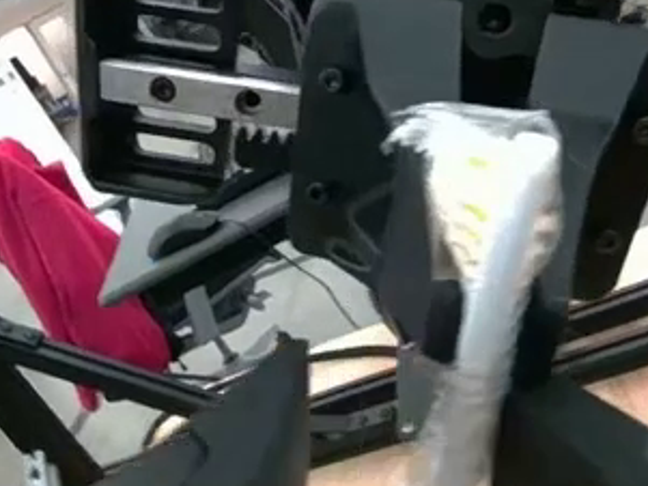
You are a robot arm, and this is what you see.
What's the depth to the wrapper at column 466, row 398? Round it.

Looks like 9 cm.

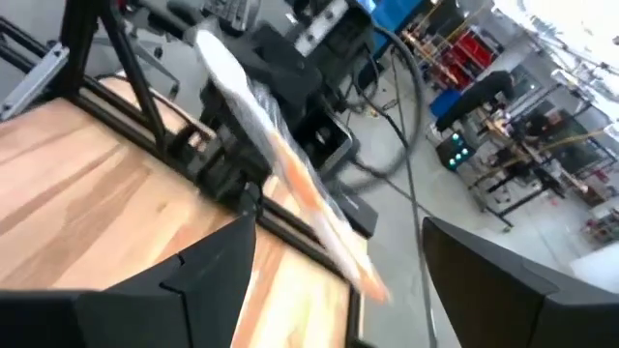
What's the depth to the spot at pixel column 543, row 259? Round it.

Looks like 482 cm.

